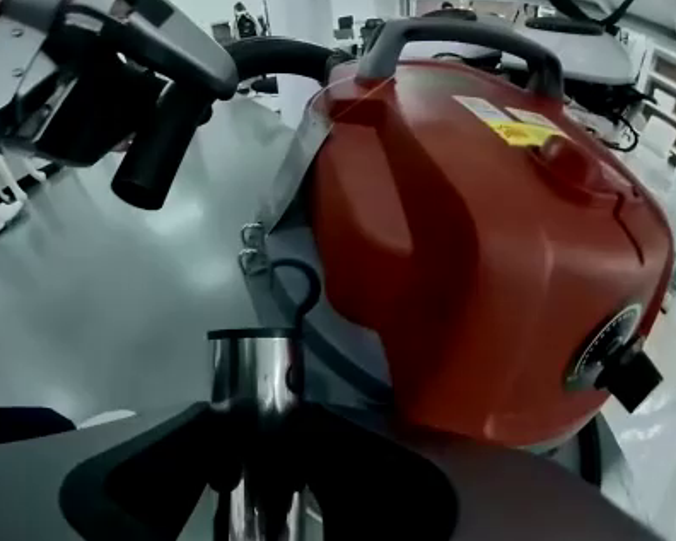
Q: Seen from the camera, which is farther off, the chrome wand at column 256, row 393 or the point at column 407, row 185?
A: the point at column 407, row 185
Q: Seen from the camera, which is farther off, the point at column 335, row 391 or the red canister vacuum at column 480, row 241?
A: the point at column 335, row 391
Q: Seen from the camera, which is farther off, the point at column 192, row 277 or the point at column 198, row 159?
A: the point at column 198, row 159
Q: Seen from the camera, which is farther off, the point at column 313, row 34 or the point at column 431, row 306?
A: the point at column 313, row 34
